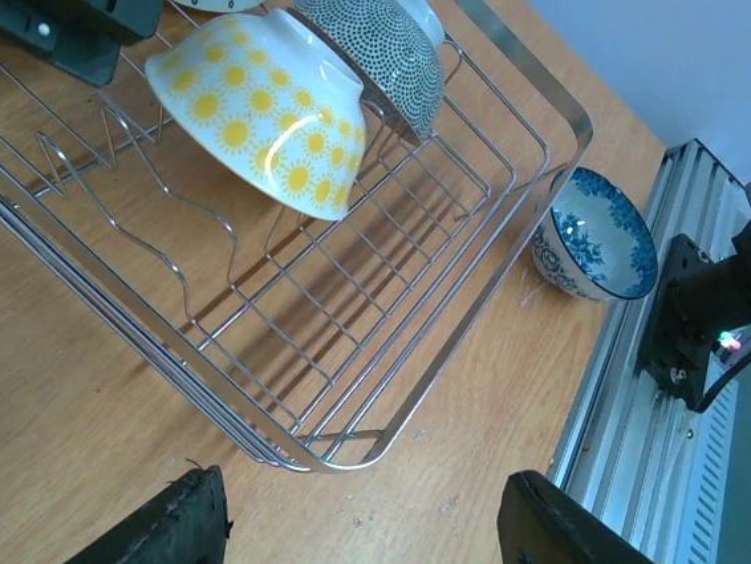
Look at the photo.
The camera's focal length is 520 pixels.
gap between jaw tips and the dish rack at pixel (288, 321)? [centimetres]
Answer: About 22.6 cm
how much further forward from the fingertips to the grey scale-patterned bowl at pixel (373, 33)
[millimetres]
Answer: About 246 mm
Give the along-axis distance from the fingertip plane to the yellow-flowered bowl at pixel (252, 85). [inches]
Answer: About 6.5 in
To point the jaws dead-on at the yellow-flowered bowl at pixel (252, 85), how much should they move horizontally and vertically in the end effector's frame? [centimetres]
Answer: Left by 4.8 cm; up by 6.4 cm
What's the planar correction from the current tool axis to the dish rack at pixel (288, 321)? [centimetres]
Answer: Left by 4.7 cm; down by 6.9 cm
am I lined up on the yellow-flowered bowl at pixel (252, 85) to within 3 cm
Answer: No
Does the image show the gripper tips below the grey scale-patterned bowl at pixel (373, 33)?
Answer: Yes
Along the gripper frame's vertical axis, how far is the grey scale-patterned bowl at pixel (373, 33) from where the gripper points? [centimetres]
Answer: Up by 8.7 cm
